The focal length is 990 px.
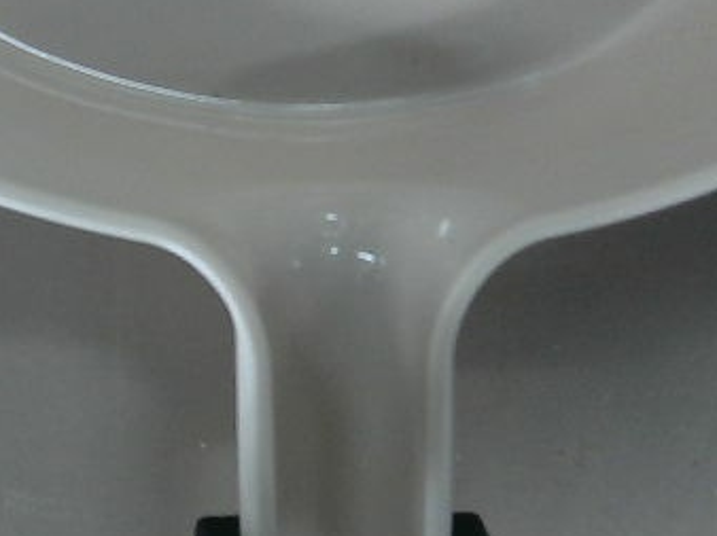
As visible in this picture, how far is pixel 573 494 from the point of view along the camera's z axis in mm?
232

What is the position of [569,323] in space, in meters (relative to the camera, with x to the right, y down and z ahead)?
(0.045, 0.012, 0.219)

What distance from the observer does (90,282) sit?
0.666 ft

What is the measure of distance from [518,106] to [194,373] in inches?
3.40

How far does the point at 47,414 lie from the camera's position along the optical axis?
0.688ft

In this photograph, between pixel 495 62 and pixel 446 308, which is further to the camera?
pixel 495 62

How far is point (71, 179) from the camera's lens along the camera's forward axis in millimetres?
145

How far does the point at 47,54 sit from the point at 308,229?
0.230ft

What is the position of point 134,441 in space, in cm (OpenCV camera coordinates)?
(-4.9, 3.8, 21.4)

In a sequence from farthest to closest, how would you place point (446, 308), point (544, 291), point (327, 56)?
point (544, 291) → point (327, 56) → point (446, 308)

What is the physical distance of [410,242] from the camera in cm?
14.9

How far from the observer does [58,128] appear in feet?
0.545

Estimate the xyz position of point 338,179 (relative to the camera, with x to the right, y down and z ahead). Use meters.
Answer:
(-0.003, -0.014, 0.160)

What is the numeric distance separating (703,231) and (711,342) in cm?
2.6

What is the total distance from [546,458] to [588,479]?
0.012 m

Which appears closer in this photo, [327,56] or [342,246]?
[342,246]

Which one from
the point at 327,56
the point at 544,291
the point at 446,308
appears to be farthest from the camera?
the point at 544,291

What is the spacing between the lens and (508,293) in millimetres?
215

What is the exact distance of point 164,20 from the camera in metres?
0.187

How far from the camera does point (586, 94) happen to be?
185mm

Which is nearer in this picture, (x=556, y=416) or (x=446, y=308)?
(x=446, y=308)

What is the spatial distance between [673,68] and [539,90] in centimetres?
2.5

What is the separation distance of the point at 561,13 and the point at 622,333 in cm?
7.0
